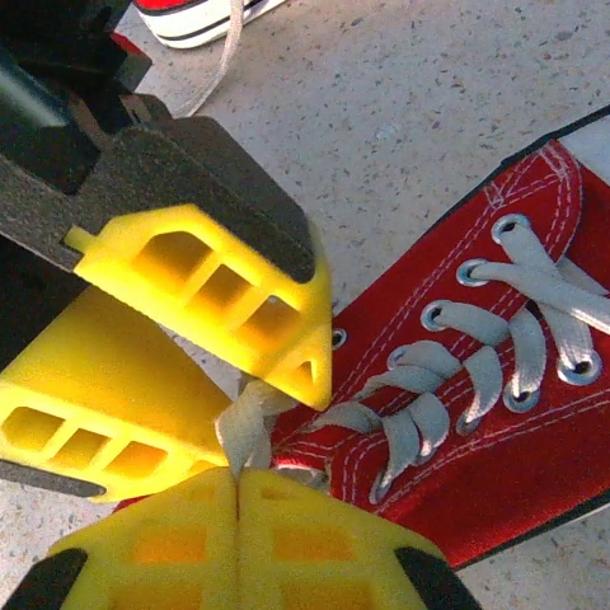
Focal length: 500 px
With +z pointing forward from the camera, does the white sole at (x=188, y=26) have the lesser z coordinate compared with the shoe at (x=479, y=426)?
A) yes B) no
B
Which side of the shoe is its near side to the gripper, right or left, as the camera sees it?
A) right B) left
B
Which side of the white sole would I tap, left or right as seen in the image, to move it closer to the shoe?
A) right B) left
B
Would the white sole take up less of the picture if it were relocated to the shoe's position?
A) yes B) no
B
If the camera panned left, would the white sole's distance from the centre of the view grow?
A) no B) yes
A
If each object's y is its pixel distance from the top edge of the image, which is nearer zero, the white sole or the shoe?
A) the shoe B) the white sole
B
